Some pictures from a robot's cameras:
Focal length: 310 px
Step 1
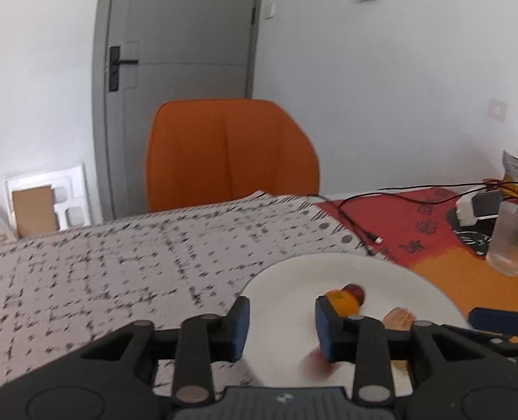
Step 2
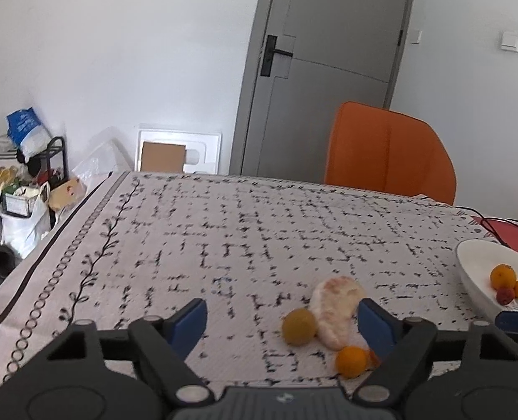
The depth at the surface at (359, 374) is 19.0 cm.
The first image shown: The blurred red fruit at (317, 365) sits 22.5 cm from the camera.
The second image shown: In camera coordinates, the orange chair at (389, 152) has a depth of 85.1 cm.
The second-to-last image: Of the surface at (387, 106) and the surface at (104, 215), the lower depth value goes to the surface at (387, 106).
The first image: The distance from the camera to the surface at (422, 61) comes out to 76.3 cm.
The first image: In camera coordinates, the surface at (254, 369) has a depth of 18.4 cm.
